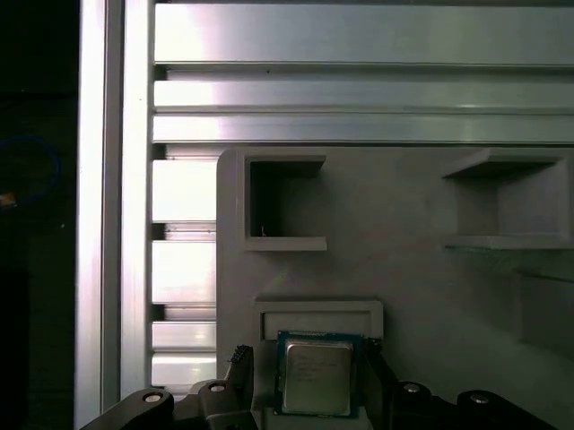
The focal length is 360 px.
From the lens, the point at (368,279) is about 16.9 centimetres away.
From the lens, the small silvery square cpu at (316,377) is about 15.4 centimetres away.
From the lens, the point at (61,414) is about 100.6 centimetres away.
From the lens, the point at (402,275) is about 16.9 centimetres away.
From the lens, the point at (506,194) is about 16.2 centimetres away.
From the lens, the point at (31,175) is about 103.2 centimetres away.
